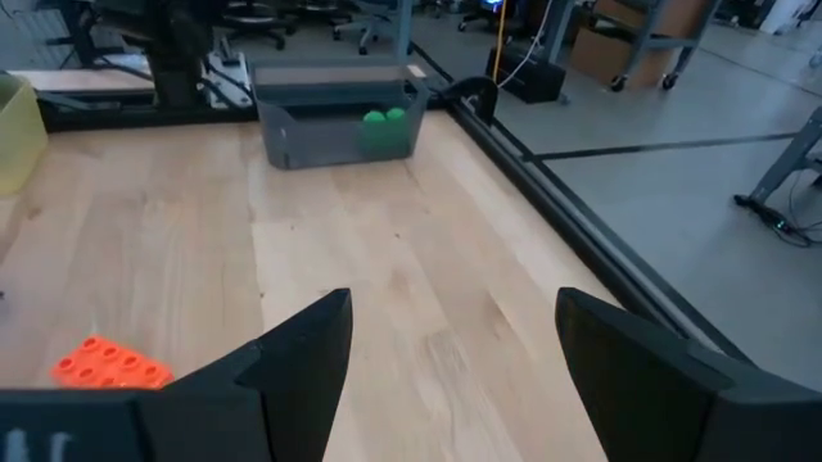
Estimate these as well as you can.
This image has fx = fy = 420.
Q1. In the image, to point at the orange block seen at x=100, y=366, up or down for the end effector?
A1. down

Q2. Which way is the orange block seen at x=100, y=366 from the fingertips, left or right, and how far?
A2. 7.9 inches left

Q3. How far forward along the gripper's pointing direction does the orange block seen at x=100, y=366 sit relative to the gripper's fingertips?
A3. 4.3 inches

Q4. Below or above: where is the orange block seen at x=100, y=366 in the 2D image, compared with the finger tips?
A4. below

